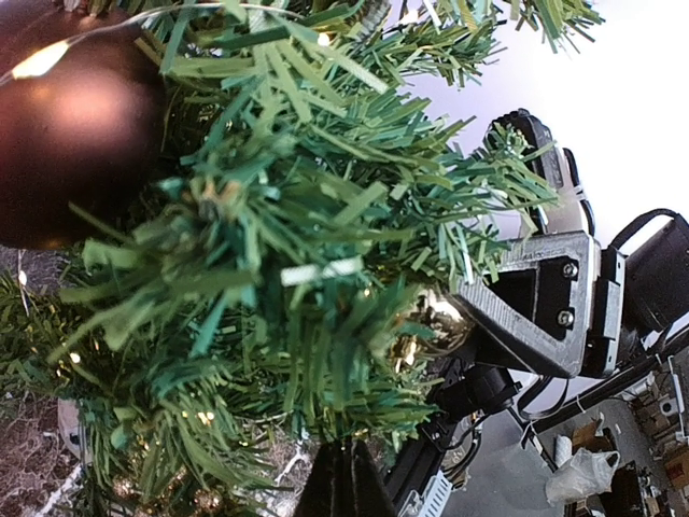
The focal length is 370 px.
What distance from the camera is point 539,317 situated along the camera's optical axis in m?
0.14

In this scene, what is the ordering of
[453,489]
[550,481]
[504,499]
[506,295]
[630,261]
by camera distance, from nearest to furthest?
[506,295] → [630,261] → [453,489] → [504,499] → [550,481]

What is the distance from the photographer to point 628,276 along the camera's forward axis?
181mm

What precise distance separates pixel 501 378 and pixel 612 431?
164.49 inches

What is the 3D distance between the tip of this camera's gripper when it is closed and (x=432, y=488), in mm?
483

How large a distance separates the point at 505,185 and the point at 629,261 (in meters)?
0.16

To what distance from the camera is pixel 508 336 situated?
0.13 metres

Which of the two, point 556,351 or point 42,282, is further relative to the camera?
point 42,282

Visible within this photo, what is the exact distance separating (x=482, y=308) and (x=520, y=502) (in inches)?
28.12

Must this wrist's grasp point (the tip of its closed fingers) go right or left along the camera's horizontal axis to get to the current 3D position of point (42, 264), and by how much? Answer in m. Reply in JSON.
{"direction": "left", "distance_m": 0.311}

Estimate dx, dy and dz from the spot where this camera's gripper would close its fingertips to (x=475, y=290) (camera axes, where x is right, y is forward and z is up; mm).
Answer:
(46, 30, 43)

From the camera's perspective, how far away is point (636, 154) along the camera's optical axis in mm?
512

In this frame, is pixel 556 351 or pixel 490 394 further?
pixel 490 394

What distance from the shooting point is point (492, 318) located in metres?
0.13

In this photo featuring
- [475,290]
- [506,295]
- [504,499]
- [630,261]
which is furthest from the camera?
[504,499]

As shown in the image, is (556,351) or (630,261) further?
(630,261)

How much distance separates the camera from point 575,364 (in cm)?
13.0

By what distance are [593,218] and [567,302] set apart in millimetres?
77

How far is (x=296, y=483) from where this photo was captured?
35.2 cm

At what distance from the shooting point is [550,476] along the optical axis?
66.8cm

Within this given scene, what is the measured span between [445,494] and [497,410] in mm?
153

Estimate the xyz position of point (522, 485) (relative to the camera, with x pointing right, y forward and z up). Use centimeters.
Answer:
(39.1, 60.2, -46.9)

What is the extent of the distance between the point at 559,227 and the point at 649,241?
2.88 inches

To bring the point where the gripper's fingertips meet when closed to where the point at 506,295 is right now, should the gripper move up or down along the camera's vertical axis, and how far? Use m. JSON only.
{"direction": "up", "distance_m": 0.037}

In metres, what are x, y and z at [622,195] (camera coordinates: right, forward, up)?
(0.546, 0.547, 0.122)

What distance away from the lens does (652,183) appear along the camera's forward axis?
0.51 m

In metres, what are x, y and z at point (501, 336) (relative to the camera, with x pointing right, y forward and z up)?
(0.065, 0.132, -0.030)
